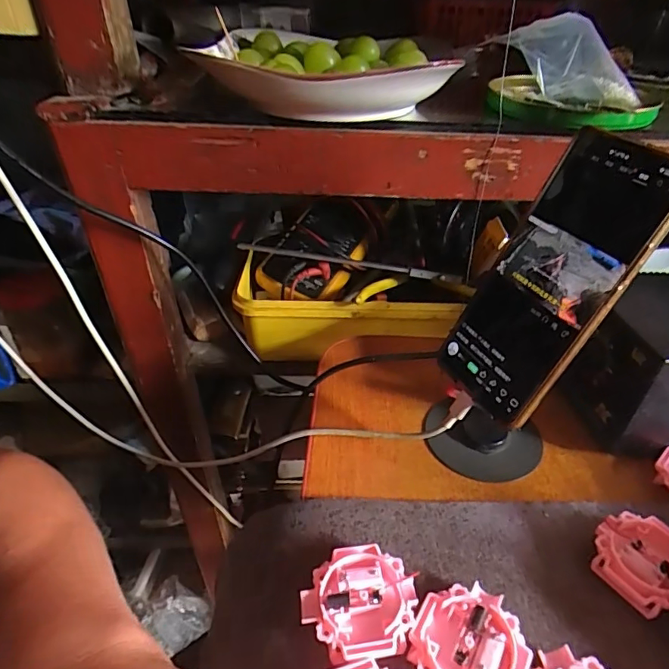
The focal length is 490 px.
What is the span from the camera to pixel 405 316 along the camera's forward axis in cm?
47.2

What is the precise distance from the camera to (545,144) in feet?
1.16

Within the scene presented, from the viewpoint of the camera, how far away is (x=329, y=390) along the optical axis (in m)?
0.39

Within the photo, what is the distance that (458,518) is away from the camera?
11.50 inches

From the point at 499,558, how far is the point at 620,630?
0.07 meters

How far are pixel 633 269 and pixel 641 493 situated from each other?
0.525 feet

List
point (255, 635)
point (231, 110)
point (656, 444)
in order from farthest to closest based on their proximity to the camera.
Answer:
point (231, 110), point (656, 444), point (255, 635)

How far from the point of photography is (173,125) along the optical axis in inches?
14.16

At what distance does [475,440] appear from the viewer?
34.0cm

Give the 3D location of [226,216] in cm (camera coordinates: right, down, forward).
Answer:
(-13.6, -15.0, 63.8)

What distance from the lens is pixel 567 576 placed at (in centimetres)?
26.3

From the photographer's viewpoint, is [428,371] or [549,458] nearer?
[549,458]

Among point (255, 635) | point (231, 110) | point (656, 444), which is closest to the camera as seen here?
point (255, 635)

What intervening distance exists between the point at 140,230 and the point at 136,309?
0.09m

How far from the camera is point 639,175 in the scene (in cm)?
24.2

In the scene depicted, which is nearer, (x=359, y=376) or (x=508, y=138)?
(x=508, y=138)

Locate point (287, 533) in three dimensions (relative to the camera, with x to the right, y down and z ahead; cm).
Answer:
(-2.7, 11.6, 28.8)

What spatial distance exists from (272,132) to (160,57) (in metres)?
0.17

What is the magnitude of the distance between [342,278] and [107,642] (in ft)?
1.26

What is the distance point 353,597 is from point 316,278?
1.070 ft

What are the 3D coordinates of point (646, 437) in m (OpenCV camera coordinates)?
(0.209, 0.069, 0.317)

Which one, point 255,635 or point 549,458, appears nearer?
point 255,635

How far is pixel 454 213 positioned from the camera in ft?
1.55
